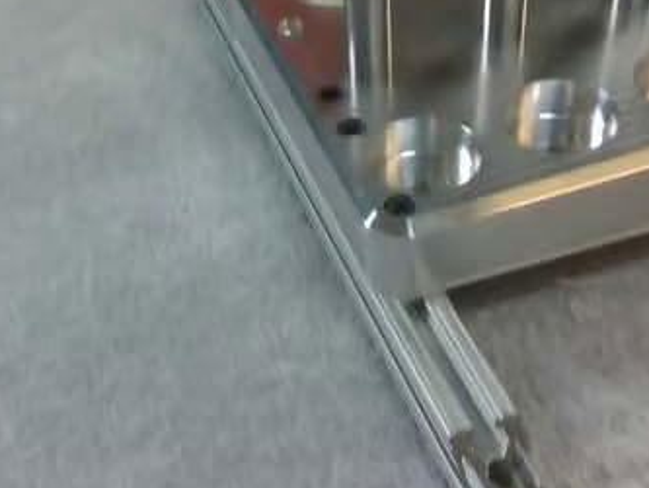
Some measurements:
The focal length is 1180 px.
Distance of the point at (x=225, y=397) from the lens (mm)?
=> approximately 419 millimetres
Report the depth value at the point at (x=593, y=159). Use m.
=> approximately 0.413 metres
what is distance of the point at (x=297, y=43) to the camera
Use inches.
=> approximately 18.6 inches
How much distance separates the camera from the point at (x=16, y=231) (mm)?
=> approximately 487 millimetres
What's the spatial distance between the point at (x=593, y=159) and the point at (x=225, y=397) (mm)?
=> approximately 152 millimetres
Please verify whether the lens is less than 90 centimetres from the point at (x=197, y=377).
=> yes
